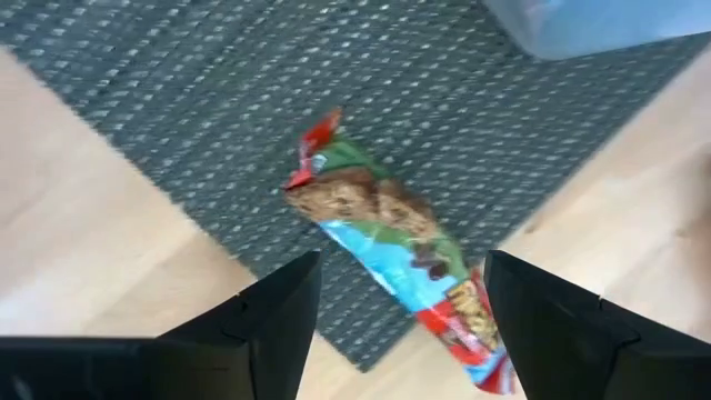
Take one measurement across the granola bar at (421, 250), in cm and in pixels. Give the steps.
Real size ~ 3.3 cm
Edge pixels: (382, 286), (444, 230)
Size in the image = sqrt((444 - 382)**2 + (286 - 230)**2) = 84 px
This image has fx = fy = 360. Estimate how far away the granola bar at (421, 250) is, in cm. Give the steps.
Depth = focal length * real size / size in the image = 360 * 3.3 / 84 = 14.1 cm
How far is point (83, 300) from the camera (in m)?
0.14
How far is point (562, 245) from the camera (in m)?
0.17
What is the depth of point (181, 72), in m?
0.14
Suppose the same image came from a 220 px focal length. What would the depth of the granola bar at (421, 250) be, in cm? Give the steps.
Depth = focal length * real size / size in the image = 220 * 3.3 / 84 = 8.6 cm
